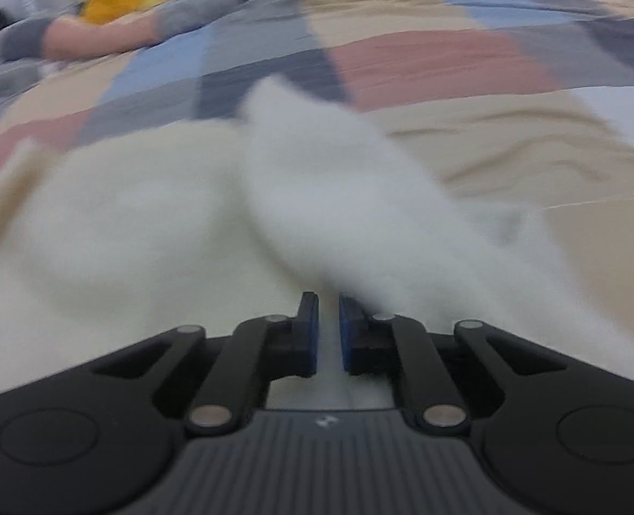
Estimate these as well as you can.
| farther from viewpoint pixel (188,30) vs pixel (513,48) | Pixel (188,30) |
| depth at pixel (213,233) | 17.4 cm |
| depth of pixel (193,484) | 4.4 cm |
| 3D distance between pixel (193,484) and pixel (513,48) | 53.4 cm |
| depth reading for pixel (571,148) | 26.8 cm |
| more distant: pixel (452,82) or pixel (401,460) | Pixel (452,82) |
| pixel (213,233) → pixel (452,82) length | 31.4 cm |
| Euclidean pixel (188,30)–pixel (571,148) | 63.9 cm |
